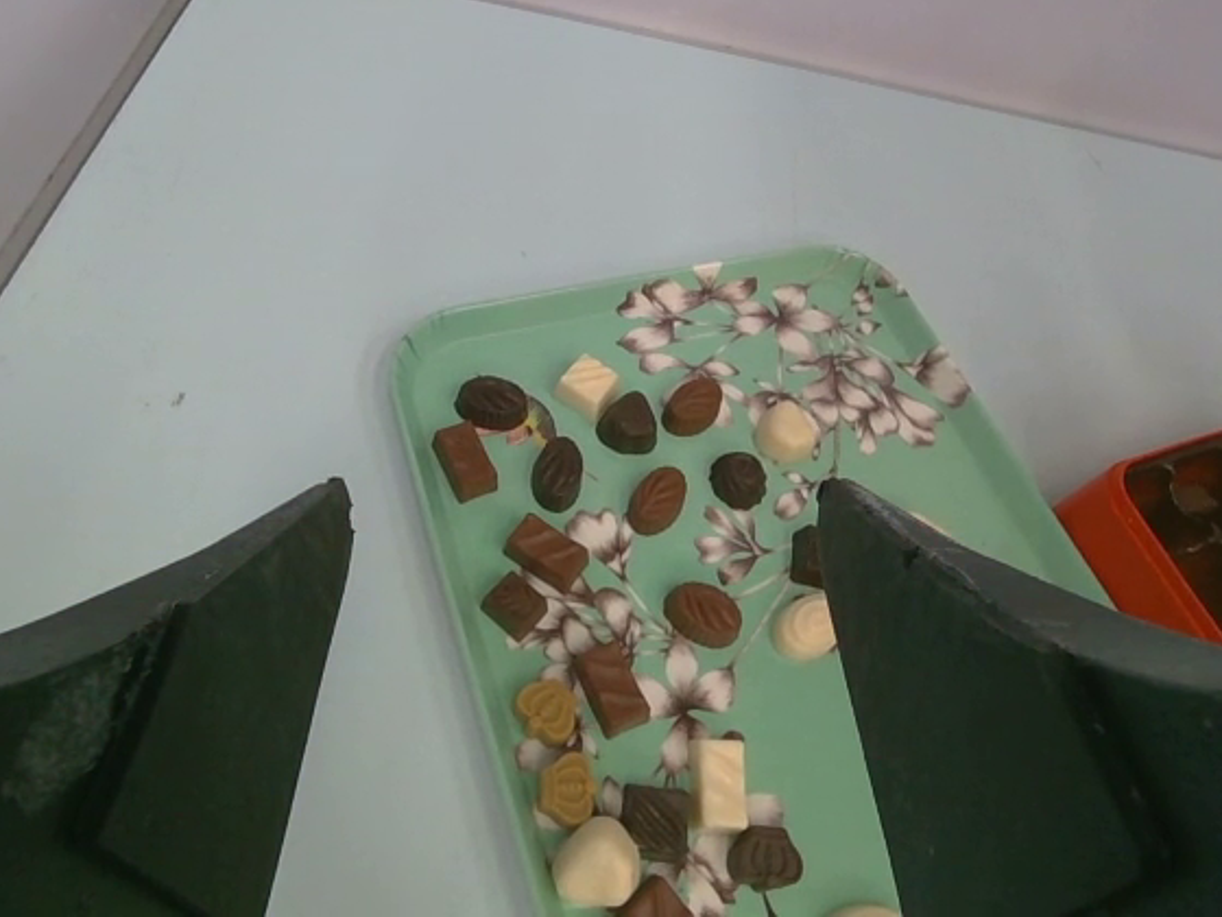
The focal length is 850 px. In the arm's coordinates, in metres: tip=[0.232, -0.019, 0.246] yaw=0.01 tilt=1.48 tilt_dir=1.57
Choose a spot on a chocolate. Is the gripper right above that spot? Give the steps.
Chocolate: at (537, 546)
Where the gripper would land: (501, 765)
Offset right in the image ≈ 0.011 m
Offset up in the image ≈ 0.092 m
Image right, in the arm's axes = (cos(yaw), sin(yaw)) = (cos(0.01), sin(0.01)) = (1.000, 0.010)
Image up, in the arm's axes = (-sin(yaw), cos(yaw)) = (-0.010, 1.000)
Move = offset right × image right + offset up × image up = 0.011 × (1.000, 0.010) + 0.092 × (-0.010, 1.000) = (0.010, 0.092) m
Goal = tip + move = (0.232, -0.019) + (0.010, 0.092) = (0.242, 0.073) m
Length of the move = √(0.010² + 0.092²) = 0.093 m
Lined up (within 0.02 m)? 0.093 ≥ 0.02, so no
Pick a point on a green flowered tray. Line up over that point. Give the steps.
Green flowered tray: at (810, 326)
Where the gripper would land: (501, 765)
Offset right in the image ≈ 0.167 m
Offset up in the image ≈ 0.247 m
Image right, in the arm's axes = (cos(yaw), sin(yaw)) = (cos(0.01), sin(0.01)) = (1.000, 0.010)
Image up, in the arm's axes = (-sin(yaw), cos(yaw)) = (-0.010, 1.000)
Move = offset right × image right + offset up × image up = 0.167 × (1.000, 0.010) + 0.247 × (-0.010, 1.000) = (0.165, 0.249) m
Goal = tip + move = (0.232, -0.019) + (0.165, 0.249) = (0.397, 0.230) m
Length of the move = √(0.165² + 0.249²) = 0.299 m
Already lined up (within 0.02 m)? 0.299 ≥ 0.02, so no
